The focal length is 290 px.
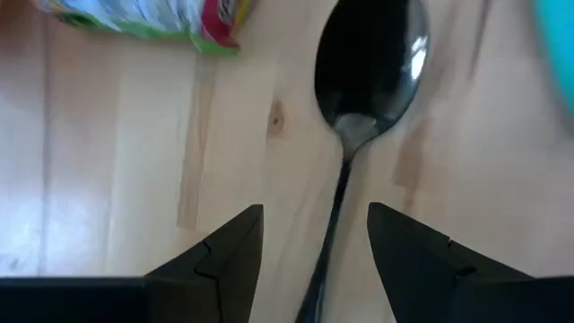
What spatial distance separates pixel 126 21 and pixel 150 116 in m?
0.050

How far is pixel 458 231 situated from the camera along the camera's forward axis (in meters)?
0.133

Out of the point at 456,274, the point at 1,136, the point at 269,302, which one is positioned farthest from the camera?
the point at 1,136

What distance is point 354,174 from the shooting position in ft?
0.458

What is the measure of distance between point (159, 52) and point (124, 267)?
0.127 m

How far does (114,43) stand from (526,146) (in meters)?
0.210

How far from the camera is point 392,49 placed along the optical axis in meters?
0.118

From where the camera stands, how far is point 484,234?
130 millimetres

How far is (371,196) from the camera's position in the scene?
0.456 feet

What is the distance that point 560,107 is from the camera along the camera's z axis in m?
0.119

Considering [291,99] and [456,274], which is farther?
[291,99]

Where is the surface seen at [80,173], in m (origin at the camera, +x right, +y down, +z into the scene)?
(-0.126, 0.006, 0.173)

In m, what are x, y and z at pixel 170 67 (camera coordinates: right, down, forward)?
(-0.063, -0.051, 0.153)

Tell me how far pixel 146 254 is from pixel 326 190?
113 mm

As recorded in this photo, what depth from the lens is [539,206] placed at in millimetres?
125

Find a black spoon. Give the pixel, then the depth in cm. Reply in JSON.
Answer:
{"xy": [363, 82], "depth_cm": 12.4}

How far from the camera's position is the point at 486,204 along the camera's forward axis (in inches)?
5.08
